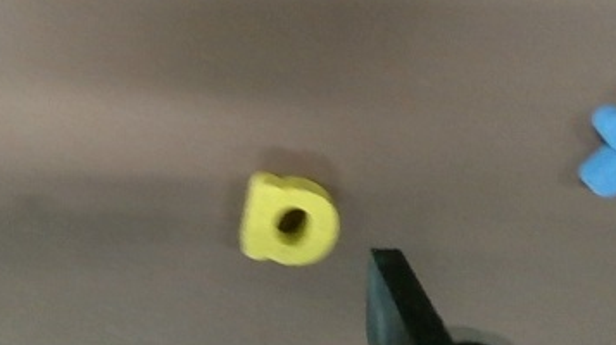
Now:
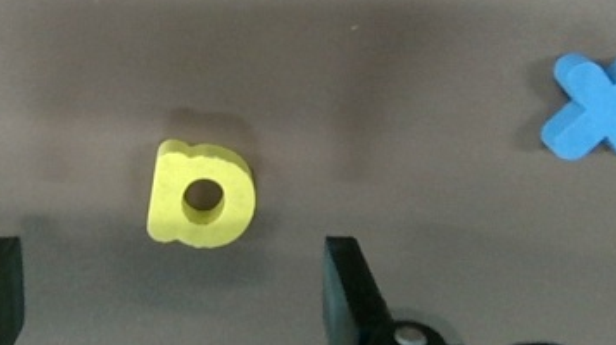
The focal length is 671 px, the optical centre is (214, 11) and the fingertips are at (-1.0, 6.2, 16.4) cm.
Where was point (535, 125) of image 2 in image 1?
[575, 164]
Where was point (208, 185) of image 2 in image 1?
[295, 212]
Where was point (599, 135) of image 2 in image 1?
out of view
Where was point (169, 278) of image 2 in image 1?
[259, 290]
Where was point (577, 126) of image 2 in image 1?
[611, 168]
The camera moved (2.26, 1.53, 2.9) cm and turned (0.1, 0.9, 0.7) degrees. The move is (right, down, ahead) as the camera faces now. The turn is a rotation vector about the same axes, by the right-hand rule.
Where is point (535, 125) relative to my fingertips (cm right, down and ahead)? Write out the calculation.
Match in image 1: (575, 164)
Lens distortion: small
With the camera's turn undone = (575, 164) rotated by (-0.1, -0.9, -0.7) degrees = (563, 160)
Shift in y = 160 - 125 = 35 px
Pixels from centre = 160 - 11 = 149 px
Depth = (focal length × move down - pixels from centre × move ahead) / shift = (671 × 1.53 - 149 × 2.9) / 35 = (1026.63 - 432.1) / 35 = 594.53 / 35 = 17.0 cm
Right of the camera = (x - centre x) × depth / focal length = (535 - 214) × 17.0 / 671 = 8.1 cm
Down from the camera = (y - centre y) × depth / focal length = (125 - 11) × 17.0 / 671 = 2.9 cm
From the fingertips = (right, down, depth) - fingertips = (8.1, 2.9, 17.0) - (-1.0, 6.2, 16.4) = (9.1, -3.3, 0.6) cm
If I closed now, would that point be between the fingertips? no
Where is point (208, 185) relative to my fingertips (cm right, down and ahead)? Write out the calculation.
Match in image 1: (295, 212)
Lens distortion: small
With the camera's turn undone = (295, 212) rotated by (-0.1, -0.9, -0.7) degrees = (287, 212)
Shift in x = 287 - 208 = 79 px
Pixels from centre = 287 - 214 = 73 px
Depth = (focal length × move right - pixels from centre × move ahead) / shift = (671 × 2.26 - 73 × 2.9) / 79 = (1516.46 - 211.7) / 79 = 1304.76 / 79 = 16.5 cm
Right of the camera = (x - centre x) × depth / focal length = (208 - 214) × 16.5 / 671 = -0.1 cm
Down from the camera = (y - centre y) × depth / focal length = (185 - 11) × 16.5 / 671 = 4.3 cm
From the fingertips = (right, down, depth) - fingertips = (-0.1, 4.3, 16.5) - (-1.0, 6.2, 16.4) = (0.9, -1.9, 0.1) cm
If I closed now, would that point be between the fingertips? no
